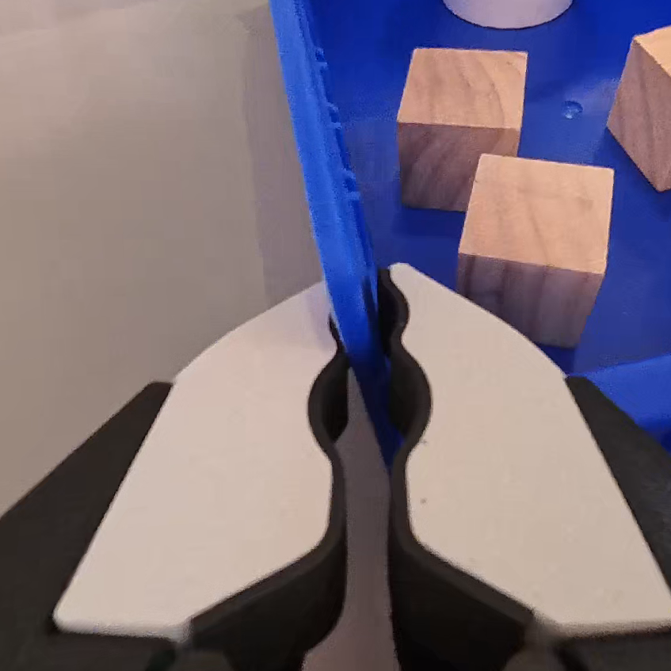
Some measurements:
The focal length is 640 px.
Pixel (x=542, y=457): less than 10 cm from camera? Return a boolean.
Answer: True
How far back from the lens is pixel (x=85, y=356) (cm)?
Answer: 23.6
In three-dimensional space, how far apart are pixel (x=112, y=562) and pixel (x=542, y=457) (cm)?
Answer: 5.2
Which is farther out, pixel (x=426, y=68) or pixel (x=596, y=604)?
Answer: pixel (x=426, y=68)
Tell me which of pixel (x=604, y=134) and pixel (x=112, y=562) sits nearer to the lens.
Answer: pixel (x=112, y=562)
How far off is pixel (x=508, y=101) from whoever took this picture (cm)?
Answer: 19.7
Straight-line distance, pixel (x=596, y=604) to pixel (x=604, y=134) (cm)?
Answer: 21.5
